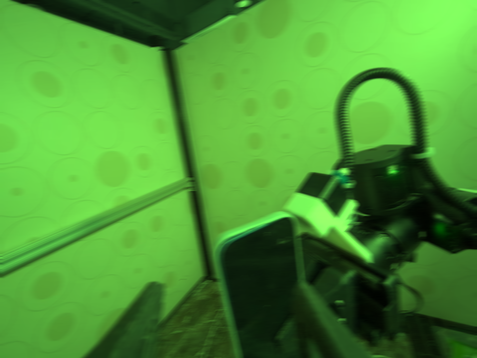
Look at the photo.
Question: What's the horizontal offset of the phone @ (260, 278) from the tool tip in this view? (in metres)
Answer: 0.029 meters right.

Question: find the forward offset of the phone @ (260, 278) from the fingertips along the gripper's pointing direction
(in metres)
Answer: Approx. 0.053 meters.

